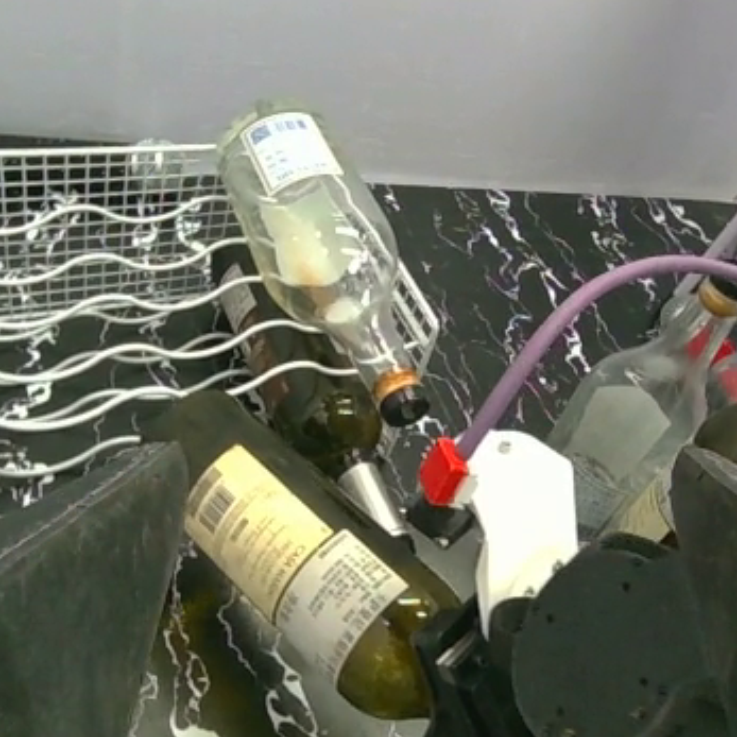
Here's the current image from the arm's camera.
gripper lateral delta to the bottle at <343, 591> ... 0.044 m left
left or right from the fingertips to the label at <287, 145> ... Left
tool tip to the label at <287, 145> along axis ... 0.376 m
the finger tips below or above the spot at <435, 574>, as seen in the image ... Above
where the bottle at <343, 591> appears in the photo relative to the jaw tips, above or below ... Below
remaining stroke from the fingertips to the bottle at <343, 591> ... 0.089 m
